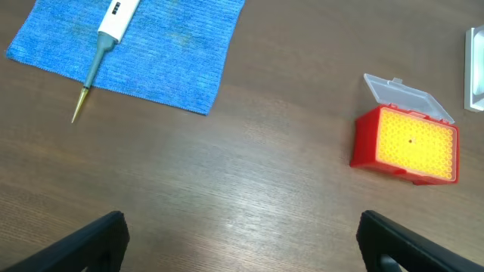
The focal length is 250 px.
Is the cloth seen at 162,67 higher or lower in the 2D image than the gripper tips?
Higher

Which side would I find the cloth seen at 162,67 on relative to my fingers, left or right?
Left

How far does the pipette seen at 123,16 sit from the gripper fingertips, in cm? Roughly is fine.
Approx. 38 cm

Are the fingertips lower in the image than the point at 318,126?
Yes

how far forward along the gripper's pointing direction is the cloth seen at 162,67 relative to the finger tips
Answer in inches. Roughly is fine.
Approx. 11 in

